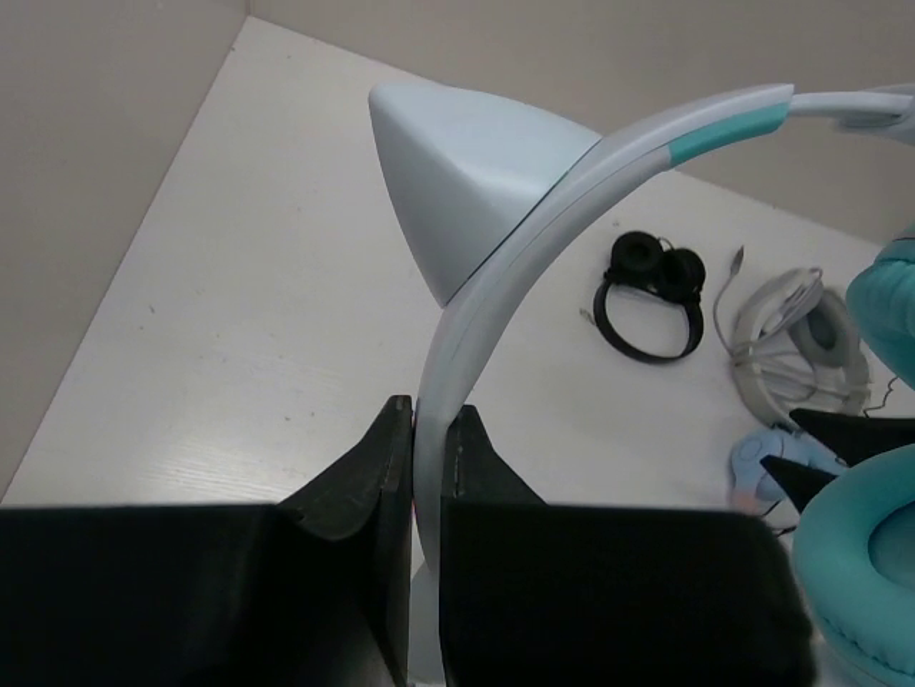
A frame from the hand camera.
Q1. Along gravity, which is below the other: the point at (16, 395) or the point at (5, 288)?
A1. point at (16, 395)

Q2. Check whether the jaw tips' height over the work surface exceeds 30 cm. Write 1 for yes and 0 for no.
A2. 1

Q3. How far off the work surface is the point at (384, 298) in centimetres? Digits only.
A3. 0

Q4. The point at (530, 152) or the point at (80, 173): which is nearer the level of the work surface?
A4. point at (80, 173)

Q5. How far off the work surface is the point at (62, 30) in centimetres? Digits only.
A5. 23

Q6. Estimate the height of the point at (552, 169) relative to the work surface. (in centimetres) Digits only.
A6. 50

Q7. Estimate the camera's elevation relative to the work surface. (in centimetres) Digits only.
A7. 59

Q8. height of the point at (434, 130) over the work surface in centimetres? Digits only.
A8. 50

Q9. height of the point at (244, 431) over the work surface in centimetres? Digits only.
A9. 0

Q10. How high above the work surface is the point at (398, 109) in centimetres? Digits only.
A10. 49

